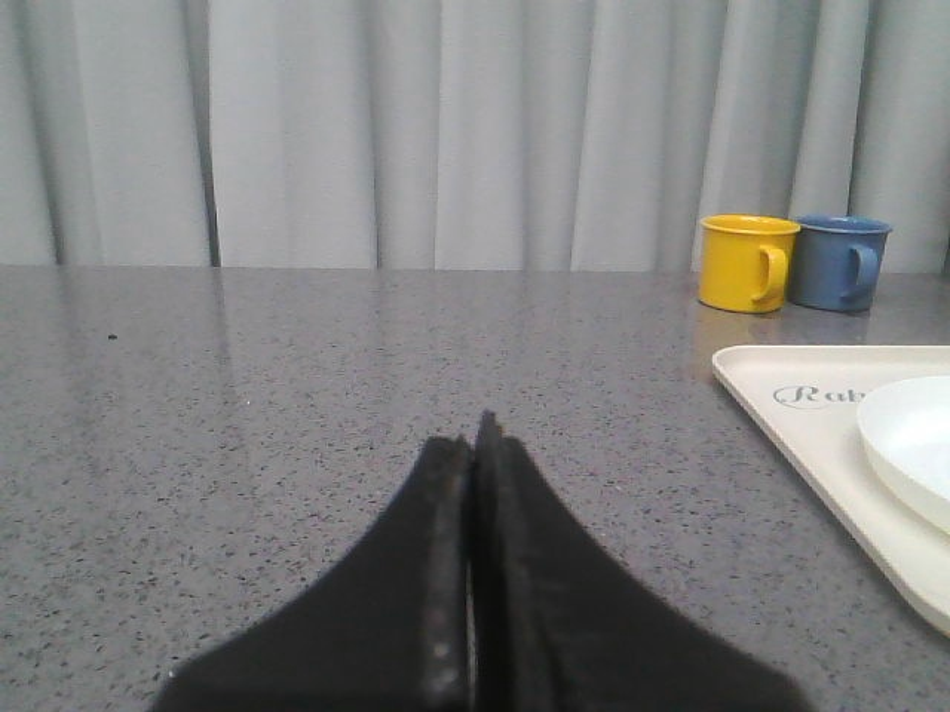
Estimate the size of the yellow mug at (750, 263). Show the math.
Physical size ≈ 6.8 cm
Edges: (703, 262), (787, 264)
Size in the image = √((787 - 703)² + (264 - 262)²) = 84 px
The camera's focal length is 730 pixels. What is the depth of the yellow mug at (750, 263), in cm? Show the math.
Depth = focal length · physical size / size in the image = 730 · 6.8 / 84 = 59.1 cm
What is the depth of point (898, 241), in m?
0.72
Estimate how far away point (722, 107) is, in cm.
67.3
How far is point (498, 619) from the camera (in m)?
0.08
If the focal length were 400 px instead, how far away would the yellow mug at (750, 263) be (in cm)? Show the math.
Depth = focal length · physical size / size in the image = 400 · 6.8 / 84 = 32.4 cm
